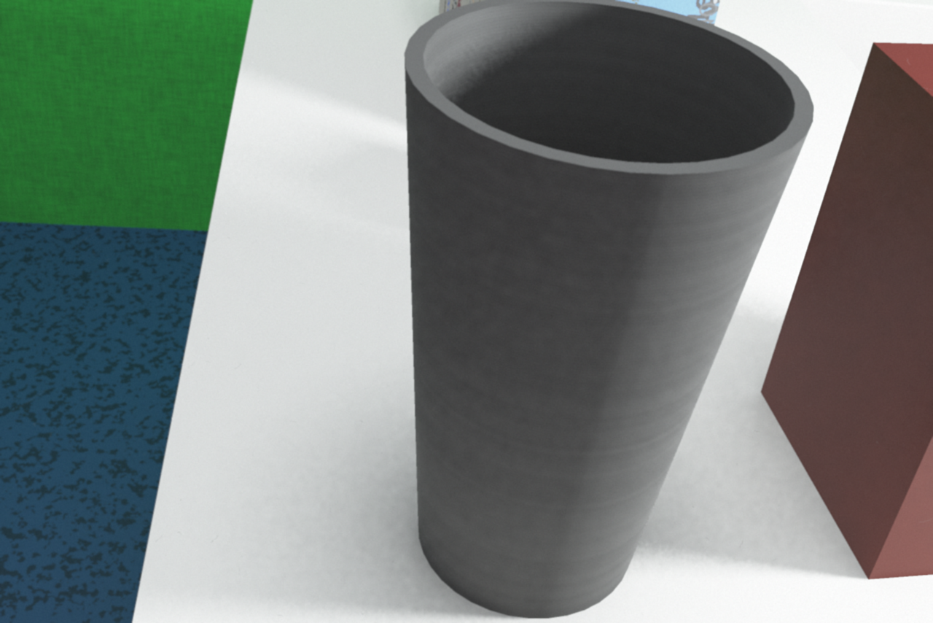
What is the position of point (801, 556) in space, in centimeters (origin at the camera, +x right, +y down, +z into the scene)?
(7.2, 5.3, 24.8)

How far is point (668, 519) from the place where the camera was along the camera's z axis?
0.253 metres

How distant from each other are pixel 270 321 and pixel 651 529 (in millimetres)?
111

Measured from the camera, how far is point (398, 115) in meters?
0.397

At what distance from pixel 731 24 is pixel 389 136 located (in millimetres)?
192

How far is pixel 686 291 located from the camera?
0.574 feet

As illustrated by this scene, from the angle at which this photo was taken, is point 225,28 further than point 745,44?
Yes

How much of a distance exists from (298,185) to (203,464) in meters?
0.124

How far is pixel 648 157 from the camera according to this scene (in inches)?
8.60

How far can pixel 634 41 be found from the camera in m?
0.210

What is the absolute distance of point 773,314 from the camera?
32.1 cm

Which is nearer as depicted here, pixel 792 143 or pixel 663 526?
pixel 792 143

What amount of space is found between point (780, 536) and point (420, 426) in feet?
0.294

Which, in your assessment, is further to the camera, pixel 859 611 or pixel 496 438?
pixel 859 611

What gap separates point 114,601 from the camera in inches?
28.32

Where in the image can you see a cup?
(574, 273)

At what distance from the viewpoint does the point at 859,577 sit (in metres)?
0.244

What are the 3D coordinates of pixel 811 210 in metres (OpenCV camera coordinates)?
(0.111, -0.033, 0.371)
